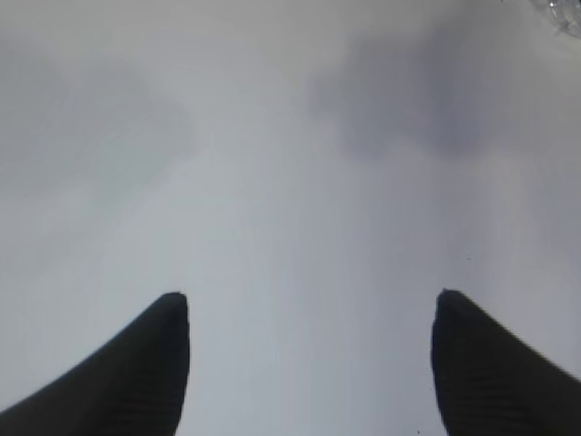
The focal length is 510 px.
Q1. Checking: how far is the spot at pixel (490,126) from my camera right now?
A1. approx. 28 cm

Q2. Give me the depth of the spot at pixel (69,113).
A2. approx. 27 cm

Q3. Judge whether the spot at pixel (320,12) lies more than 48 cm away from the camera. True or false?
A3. false

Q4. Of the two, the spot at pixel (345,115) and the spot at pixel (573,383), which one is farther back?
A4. the spot at pixel (345,115)

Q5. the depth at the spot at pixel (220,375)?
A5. approx. 28 cm

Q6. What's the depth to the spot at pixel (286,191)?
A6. approx. 28 cm

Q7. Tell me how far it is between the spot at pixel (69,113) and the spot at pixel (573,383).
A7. approx. 26 cm

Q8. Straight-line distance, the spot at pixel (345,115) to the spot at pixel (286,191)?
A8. approx. 5 cm

